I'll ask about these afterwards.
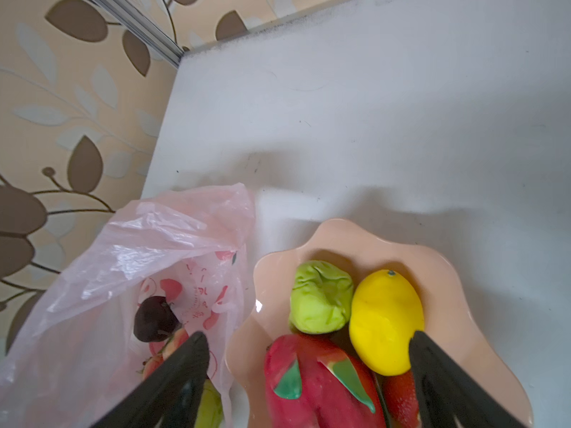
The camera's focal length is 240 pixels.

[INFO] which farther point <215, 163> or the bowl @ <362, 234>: point <215, 163>
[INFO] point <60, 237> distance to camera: 519 millimetres
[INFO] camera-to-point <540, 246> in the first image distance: 194 millimetres
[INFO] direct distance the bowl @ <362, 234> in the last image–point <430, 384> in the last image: 155 millimetres
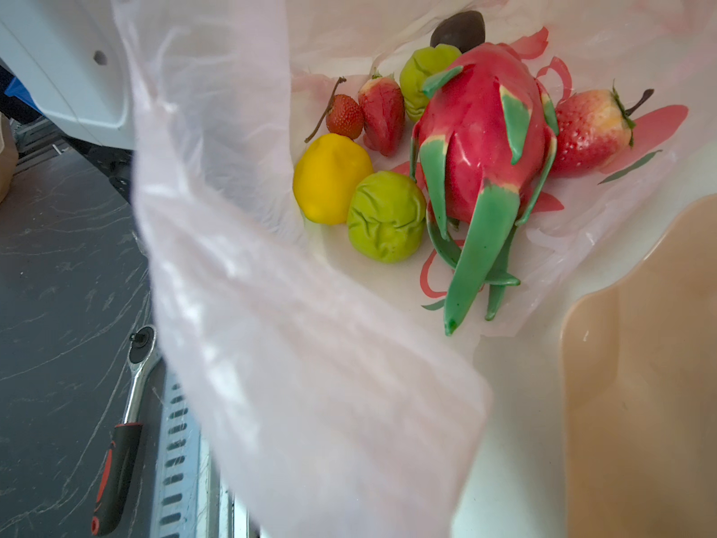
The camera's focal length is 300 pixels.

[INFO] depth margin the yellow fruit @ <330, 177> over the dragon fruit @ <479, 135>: 85 millimetres
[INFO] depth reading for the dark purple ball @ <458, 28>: 283 millimetres
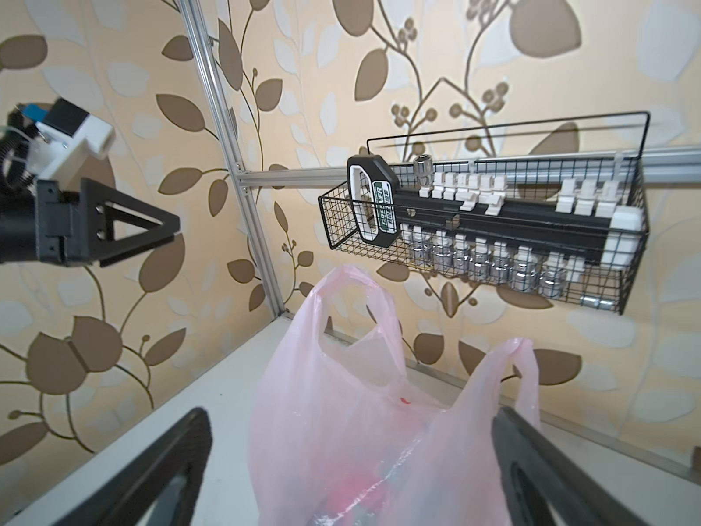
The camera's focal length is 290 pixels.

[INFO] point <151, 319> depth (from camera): 735 millimetres
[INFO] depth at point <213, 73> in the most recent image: 737 millimetres
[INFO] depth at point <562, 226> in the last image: 268 millimetres
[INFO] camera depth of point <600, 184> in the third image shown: 355 millimetres
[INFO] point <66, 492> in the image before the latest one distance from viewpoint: 272 millimetres
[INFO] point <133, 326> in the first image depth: 416 millimetres
